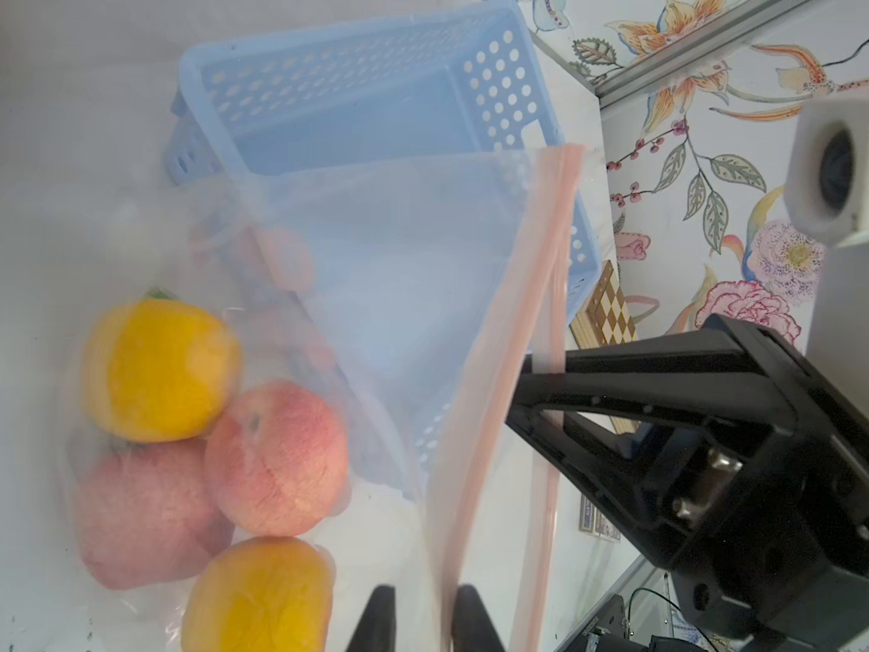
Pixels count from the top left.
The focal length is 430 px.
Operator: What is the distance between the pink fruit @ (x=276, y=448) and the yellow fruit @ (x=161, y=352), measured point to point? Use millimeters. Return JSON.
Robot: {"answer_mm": 53}
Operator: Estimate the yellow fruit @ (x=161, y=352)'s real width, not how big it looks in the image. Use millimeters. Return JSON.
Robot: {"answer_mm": 58}
